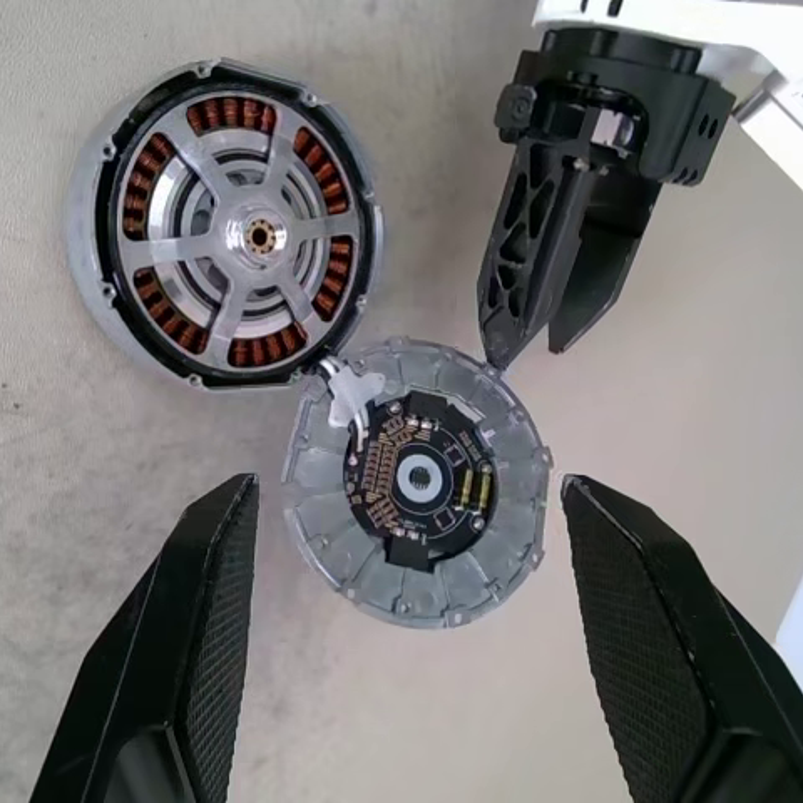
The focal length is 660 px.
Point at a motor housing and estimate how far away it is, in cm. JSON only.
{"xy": [94, 251], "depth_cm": 17.4}
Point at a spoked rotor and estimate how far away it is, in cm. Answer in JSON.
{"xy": [240, 235], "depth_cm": 18.5}
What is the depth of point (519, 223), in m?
0.21
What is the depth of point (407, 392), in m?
0.17
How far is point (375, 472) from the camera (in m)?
0.17
